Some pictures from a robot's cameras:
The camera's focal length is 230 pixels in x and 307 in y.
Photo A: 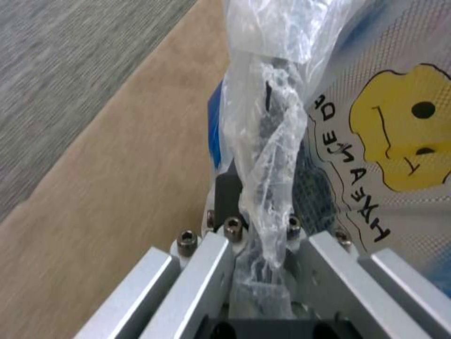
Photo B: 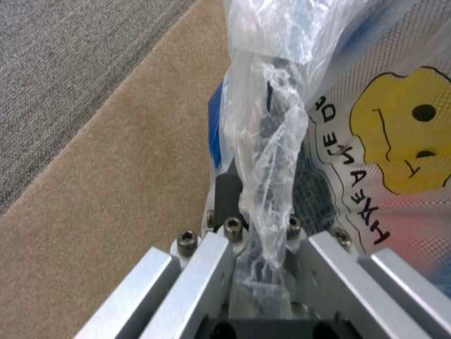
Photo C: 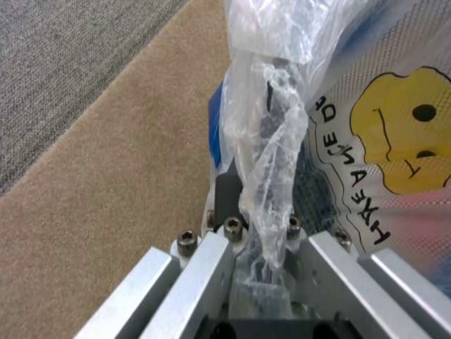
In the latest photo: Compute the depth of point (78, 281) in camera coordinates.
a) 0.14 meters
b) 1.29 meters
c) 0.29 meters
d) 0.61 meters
c) 0.29 meters
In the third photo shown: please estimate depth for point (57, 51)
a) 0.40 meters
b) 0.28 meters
a) 0.40 meters
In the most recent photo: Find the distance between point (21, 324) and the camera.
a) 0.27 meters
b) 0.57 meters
a) 0.27 meters
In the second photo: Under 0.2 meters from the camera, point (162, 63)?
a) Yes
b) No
b) No
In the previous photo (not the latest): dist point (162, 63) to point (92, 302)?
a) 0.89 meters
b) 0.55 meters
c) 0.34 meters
c) 0.34 meters
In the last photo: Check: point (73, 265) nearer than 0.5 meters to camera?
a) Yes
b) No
a) Yes
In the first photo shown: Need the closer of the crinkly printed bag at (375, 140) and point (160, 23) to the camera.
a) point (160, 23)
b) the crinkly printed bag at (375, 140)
b) the crinkly printed bag at (375, 140)
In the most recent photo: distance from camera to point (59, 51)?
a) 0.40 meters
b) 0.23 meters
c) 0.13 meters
a) 0.40 meters
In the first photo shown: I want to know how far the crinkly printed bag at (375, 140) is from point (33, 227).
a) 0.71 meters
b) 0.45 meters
b) 0.45 meters
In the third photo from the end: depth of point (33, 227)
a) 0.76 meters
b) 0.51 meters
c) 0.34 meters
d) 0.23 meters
c) 0.34 meters
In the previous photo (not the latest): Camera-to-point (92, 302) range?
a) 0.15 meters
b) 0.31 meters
b) 0.31 meters
